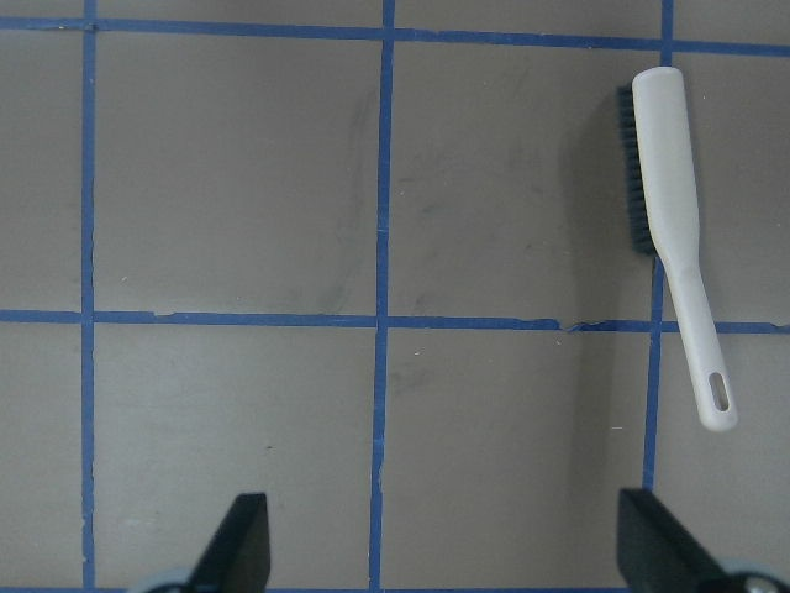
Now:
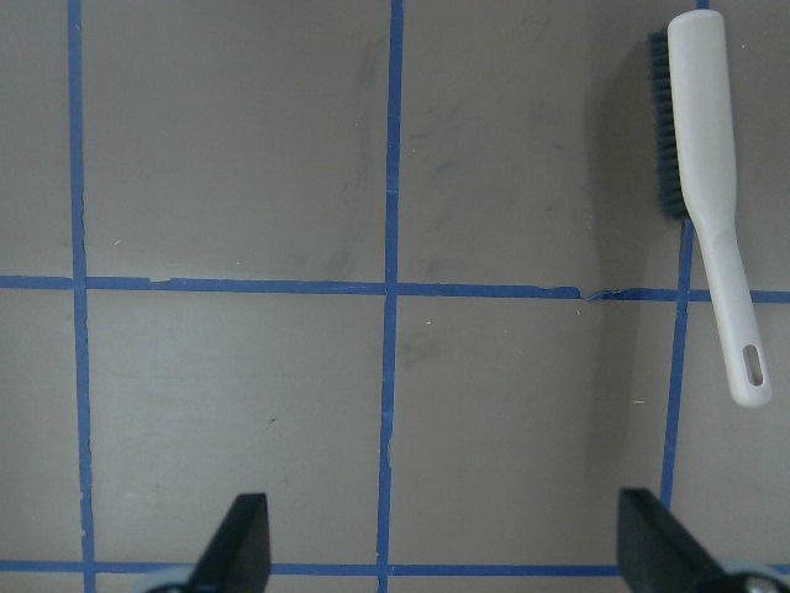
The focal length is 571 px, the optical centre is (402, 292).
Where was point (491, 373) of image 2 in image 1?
[477, 401]
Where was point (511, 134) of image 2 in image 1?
[493, 177]
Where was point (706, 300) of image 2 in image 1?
[676, 331]
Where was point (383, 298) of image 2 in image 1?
[374, 330]
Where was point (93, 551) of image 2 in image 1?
[93, 578]
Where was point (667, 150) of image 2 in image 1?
[636, 192]
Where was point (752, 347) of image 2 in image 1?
[717, 375]
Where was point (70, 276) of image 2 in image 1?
[79, 310]
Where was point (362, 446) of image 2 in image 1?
[354, 472]
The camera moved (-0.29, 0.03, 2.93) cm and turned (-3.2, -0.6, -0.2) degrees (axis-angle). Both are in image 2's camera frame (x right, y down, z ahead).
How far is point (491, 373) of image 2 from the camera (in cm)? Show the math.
Same point in image 1: (477, 401)
Lens distortion: small
Corrected for the turn = (477, 401) rotated by (3.2, 0.6, 0.2) degrees = (482, 369)
Disparity in x = 482 - 491 = -9 px, too small to triangulate
Depth by eye ≈ 46.8 cm
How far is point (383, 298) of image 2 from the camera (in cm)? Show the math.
Same point in image 1: (374, 330)
Lens distortion: small
Corrected for the turn = (374, 330) rotated by (3.2, 0.6, 0.2) degrees = (380, 298)
Disparity in x = 380 - 383 = -3 px, too small to triangulate
Depth by eye ≈ 45.7 cm
